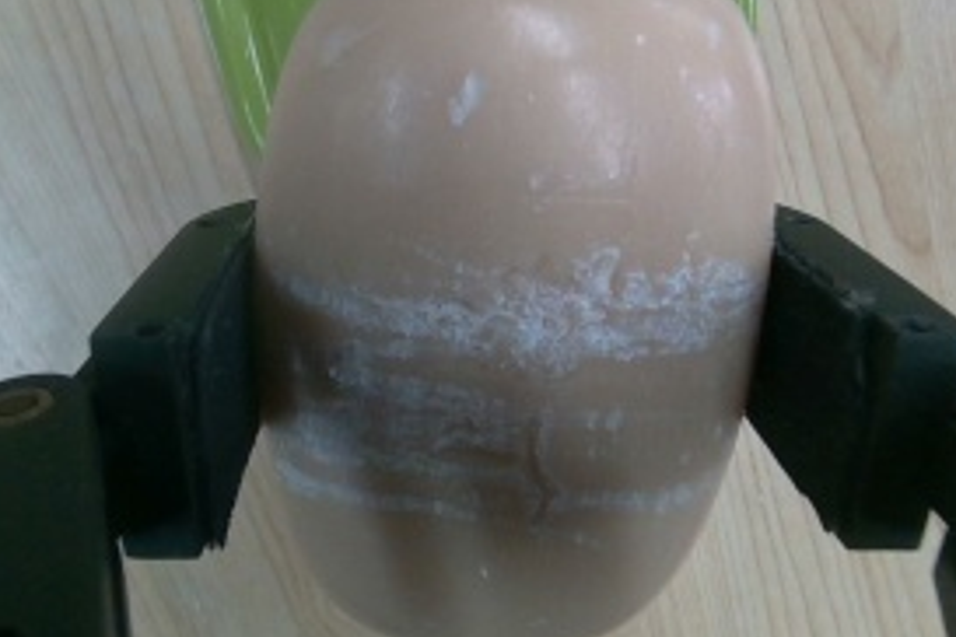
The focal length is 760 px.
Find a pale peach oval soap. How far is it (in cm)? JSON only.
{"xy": [520, 204], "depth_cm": 6.9}
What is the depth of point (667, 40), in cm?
7.0
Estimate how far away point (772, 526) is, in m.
0.200
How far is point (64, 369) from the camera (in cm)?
17.0
